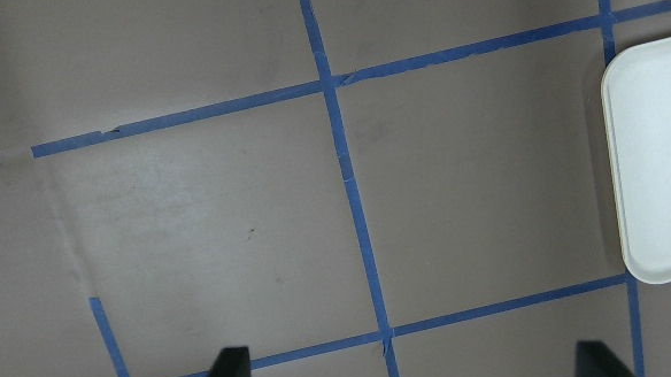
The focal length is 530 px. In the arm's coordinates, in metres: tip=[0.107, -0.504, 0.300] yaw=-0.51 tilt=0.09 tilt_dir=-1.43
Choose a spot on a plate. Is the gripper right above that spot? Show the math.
Plate: pixel (670, 87)
Going straight down, the gripper lands at: (364, 165)
Error right in the picture: about 0.264 m
Error up in the picture: about 0.062 m
Picture right, in the arm's axes = (cos(yaw), sin(yaw)) = (cos(-0.51), sin(-0.51)) = (0.873, -0.488)
Picture up, in the arm's axes = (-sin(yaw), cos(yaw)) = (0.488, 0.873)
Move = error right * picture right + error up * picture up = 0.264 * (0.873, -0.488) + 0.062 * (0.488, 0.873) = (0.261, -0.075) m
Goal = tip + move = (0.107, -0.504) + (0.261, -0.075) = (0.368, -0.579) m
Length of the move = sqrt(0.261^2 + (-0.075)^2) = 0.272 m
Lined up (within 0.02 m)? 0.272 >= 0.02, so no
